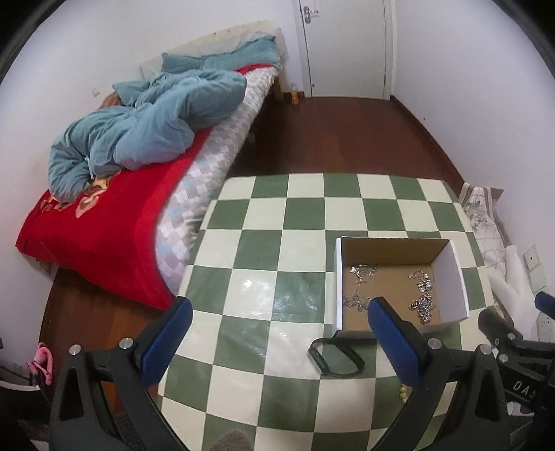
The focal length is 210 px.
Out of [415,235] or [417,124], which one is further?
[417,124]

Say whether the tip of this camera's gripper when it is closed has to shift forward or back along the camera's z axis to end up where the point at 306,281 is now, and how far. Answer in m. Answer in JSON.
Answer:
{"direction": "forward", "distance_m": 0.188}

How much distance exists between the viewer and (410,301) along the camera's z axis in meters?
0.268

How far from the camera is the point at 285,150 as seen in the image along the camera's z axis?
132.6 centimetres

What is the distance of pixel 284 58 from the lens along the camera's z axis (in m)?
1.545

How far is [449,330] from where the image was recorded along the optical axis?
0.739 ft

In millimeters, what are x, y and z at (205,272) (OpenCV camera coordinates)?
(-128, 65, 351)

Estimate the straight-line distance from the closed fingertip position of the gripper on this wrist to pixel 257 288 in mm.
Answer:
200

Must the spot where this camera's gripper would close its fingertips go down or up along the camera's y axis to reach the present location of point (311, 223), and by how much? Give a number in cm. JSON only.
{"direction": "up", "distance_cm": 5.6}

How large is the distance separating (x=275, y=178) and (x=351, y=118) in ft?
4.868

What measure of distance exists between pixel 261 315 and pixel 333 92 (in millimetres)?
2326

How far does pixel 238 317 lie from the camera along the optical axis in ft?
0.979

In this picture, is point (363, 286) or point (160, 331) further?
point (363, 286)

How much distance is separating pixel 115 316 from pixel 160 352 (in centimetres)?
110.1

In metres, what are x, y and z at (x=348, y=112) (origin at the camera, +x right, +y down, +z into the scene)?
(0.616, -1.099, 1.601)

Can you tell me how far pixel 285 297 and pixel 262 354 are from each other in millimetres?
93

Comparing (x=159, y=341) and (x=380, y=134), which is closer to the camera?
(x=159, y=341)

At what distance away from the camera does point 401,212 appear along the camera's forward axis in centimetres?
36.5

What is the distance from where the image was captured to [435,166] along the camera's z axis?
3.559ft

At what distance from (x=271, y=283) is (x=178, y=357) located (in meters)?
0.195

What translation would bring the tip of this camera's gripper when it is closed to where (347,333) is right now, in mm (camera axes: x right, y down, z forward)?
(80, 81, 92)

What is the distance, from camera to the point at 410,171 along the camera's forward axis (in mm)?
1074

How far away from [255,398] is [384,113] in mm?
2163

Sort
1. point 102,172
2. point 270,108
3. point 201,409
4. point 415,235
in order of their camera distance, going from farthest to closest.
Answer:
point 270,108, point 102,172, point 415,235, point 201,409

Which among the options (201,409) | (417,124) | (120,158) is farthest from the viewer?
(417,124)

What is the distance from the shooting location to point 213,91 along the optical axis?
0.462m

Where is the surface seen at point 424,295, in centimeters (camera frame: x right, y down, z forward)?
(22.8, 9.4, 26.7)
